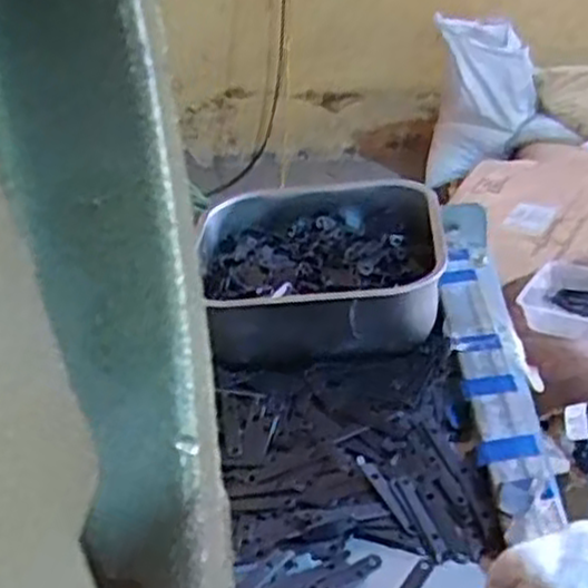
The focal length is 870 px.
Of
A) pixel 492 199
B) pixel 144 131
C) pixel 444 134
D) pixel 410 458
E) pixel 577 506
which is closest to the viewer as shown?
pixel 144 131

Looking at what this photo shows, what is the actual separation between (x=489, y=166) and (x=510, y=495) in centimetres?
206.8

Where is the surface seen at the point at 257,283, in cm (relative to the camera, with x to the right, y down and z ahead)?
(-2.5, -0.7, 60.5)

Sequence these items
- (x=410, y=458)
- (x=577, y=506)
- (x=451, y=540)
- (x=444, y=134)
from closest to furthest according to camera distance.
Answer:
(x=451, y=540) → (x=410, y=458) → (x=577, y=506) → (x=444, y=134)

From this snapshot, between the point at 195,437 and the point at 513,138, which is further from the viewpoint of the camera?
the point at 513,138

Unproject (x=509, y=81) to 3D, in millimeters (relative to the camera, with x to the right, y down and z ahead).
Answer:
(582, -573, 2323)

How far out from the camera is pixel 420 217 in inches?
26.02

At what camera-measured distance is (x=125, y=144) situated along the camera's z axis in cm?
15.0

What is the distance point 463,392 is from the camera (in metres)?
0.522

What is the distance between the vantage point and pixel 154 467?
0.152 metres

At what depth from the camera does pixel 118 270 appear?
0.154 metres

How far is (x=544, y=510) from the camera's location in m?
0.423

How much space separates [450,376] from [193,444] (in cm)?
40.9

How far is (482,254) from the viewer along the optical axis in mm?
681

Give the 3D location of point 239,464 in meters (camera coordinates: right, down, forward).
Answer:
(-0.031, 0.098, 0.505)

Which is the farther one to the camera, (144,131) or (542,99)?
(542,99)

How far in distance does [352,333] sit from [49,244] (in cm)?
41.1

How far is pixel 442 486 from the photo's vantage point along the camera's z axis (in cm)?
46.7

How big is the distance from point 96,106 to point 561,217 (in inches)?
77.16

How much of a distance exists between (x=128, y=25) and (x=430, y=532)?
0.355 m

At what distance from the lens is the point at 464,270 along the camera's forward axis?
0.637 m

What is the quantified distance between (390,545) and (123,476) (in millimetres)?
316

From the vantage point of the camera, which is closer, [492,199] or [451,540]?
[451,540]
